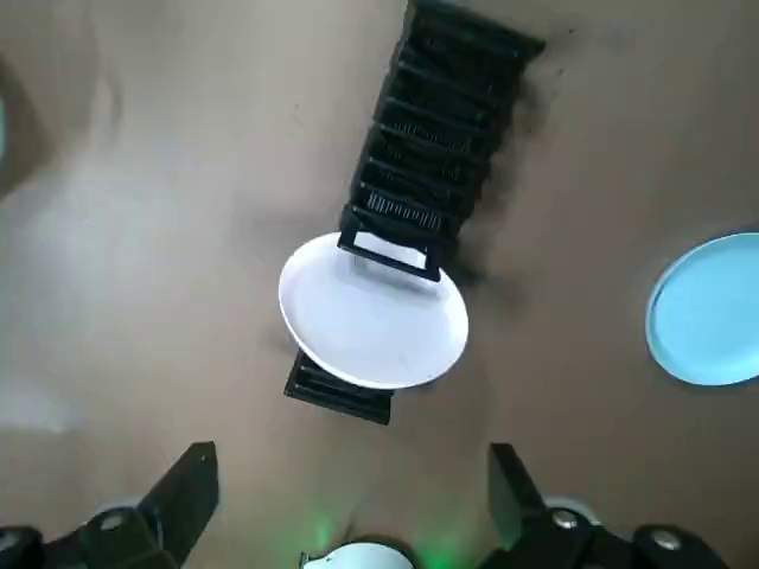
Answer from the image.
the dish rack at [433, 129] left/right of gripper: right
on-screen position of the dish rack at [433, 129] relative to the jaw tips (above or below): above
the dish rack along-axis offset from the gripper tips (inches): 11.9
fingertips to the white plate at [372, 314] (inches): 11.8
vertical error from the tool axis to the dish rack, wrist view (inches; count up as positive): 6.7
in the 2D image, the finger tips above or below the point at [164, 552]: above
